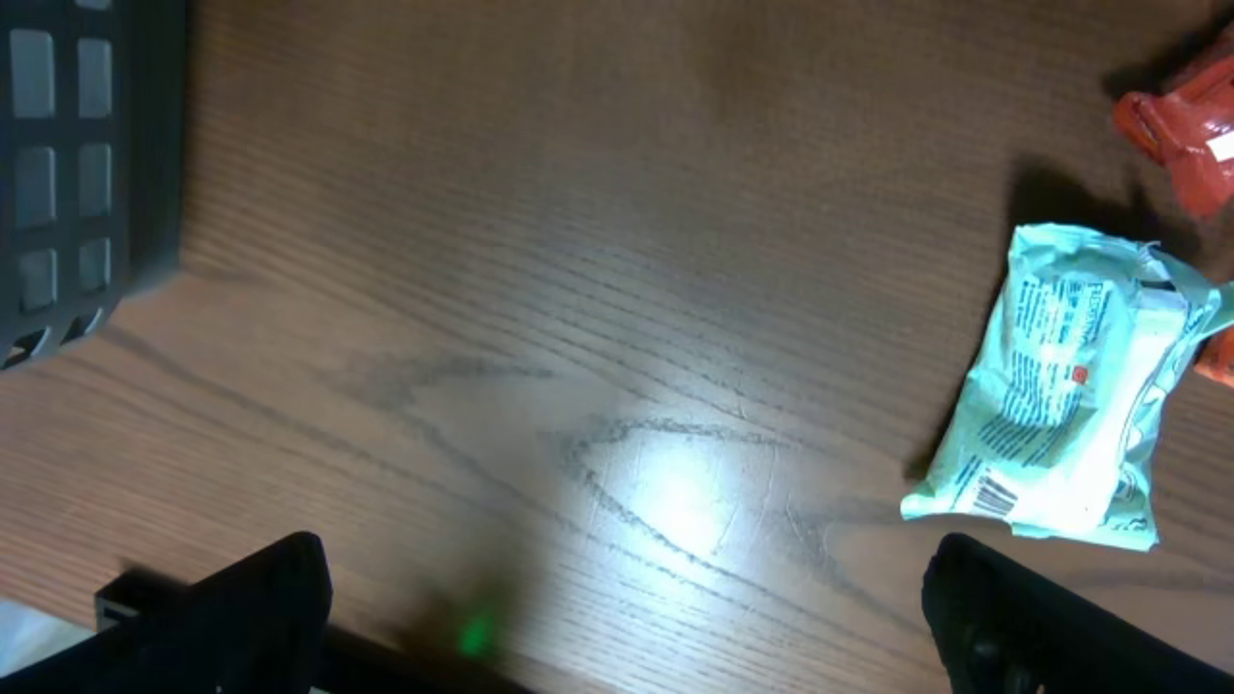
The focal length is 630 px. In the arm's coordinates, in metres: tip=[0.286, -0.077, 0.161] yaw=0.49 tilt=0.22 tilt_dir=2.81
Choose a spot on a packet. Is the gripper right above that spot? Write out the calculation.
Packet: pixel (1107, 311)
Where the gripper would land: (683, 309)
Error right in the image ≈ 0.135 m
Error up in the image ≈ 0.017 m
Image right, in the arm's axes = (cos(yaw), sin(yaw)) = (cos(0.49), sin(0.49)) = (0.882, 0.471)
Image up, in the arm's axes = (-sin(yaw), cos(yaw)) = (-0.471, 0.882)
Move = error right · image right + error up · image up = 0.135 · (0.882, 0.471) + 0.017 · (-0.471, 0.882) = (0.111, 0.079) m
Target = tip + move = (0.286, -0.077) + (0.111, 0.079) = (0.397, 0.002) m
Length of the move = √(0.111² + 0.079²) = 0.136 m
Lined up (within 0.02 m)? 0.136 ≥ 0.02, so no
